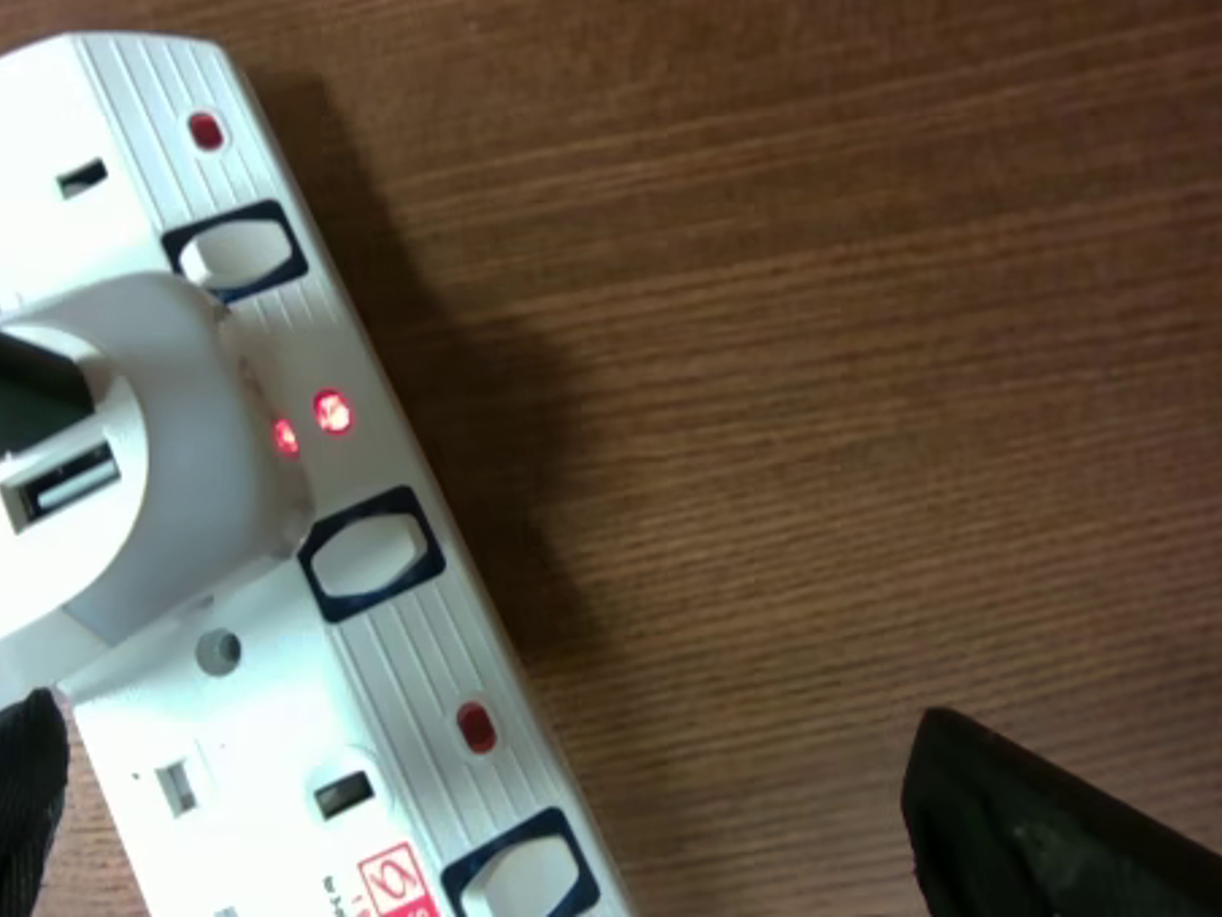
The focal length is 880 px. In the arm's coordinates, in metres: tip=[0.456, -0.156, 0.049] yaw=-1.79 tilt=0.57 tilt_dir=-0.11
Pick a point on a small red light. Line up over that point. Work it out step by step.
Small red light: at (287, 442)
Where the gripper would land: (503, 691)
Offset right in the picture ≈ -0.028 m
Offset up in the picture ≈ 0.036 m
Picture right, in the arm's axes = (cos(yaw), sin(yaw)) = (cos(-1.79), sin(-1.79)) = (-0.217, -0.976)
Picture up, in the arm's axes = (-sin(yaw), cos(yaw)) = (0.976, -0.217)
Move = offset right · picture right + offset up · picture up = -0.028 · (-0.217, -0.976) + 0.036 · (0.976, -0.217) = (0.041, 0.020) m
Goal = tip + move = (0.456, -0.156) + (0.041, 0.020) = (0.497, -0.136) m
Length of the move = √(0.041² + 0.020²) = 0.046 m
Lined up to begin with (within 0.02 m)? 0.046 ≥ 0.02, so no
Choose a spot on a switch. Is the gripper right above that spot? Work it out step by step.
Switch: at (377, 547)
Where the gripper would land: (503, 691)
Offset right in the picture ≈ -0.020 m
Offset up in the picture ≈ 0.021 m
Picture right, in the arm's axes = (cos(yaw), sin(yaw)) = (cos(-1.79), sin(-1.79)) = (-0.217, -0.976)
Picture up, in the arm's axes = (-sin(yaw), cos(yaw)) = (0.976, -0.217)
Move = offset right · picture right + offset up · picture up = -0.020 · (-0.217, -0.976) + 0.021 · (0.976, -0.217) = (0.025, 0.015) m
Goal = tip + move = (0.456, -0.156) + (0.025, 0.015) = (0.481, -0.141) m
Length of the move = √(0.025² + 0.015²) = 0.029 m
Lined up (within 0.02 m)? 0.029 ≥ 0.02, so no
